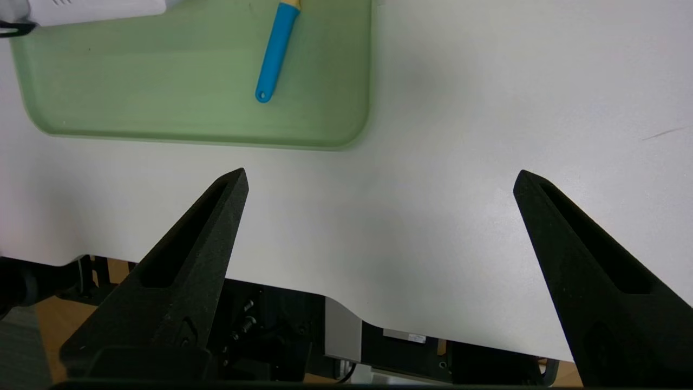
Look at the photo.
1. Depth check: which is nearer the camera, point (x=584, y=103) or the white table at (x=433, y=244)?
Point (x=584, y=103).
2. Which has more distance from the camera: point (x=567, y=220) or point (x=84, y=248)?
Point (x=84, y=248).
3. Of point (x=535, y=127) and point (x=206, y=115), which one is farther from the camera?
Point (x=206, y=115).
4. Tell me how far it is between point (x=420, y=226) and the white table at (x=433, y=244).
0.019 m.
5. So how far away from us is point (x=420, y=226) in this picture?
0.298 m.
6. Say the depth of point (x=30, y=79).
0.372 m.
